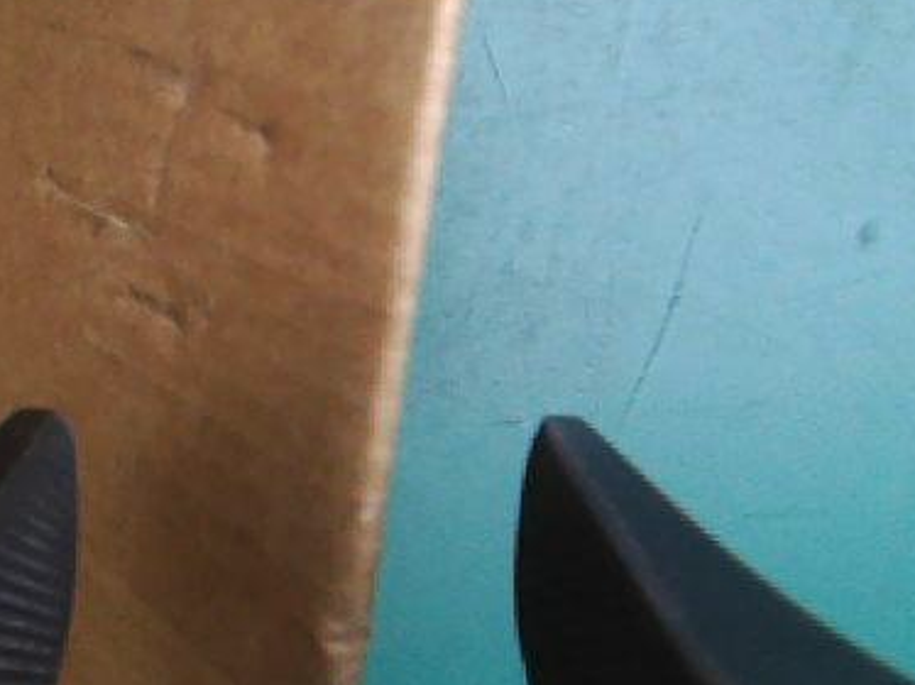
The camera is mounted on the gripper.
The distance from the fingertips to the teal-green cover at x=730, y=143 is 0.127 metres.
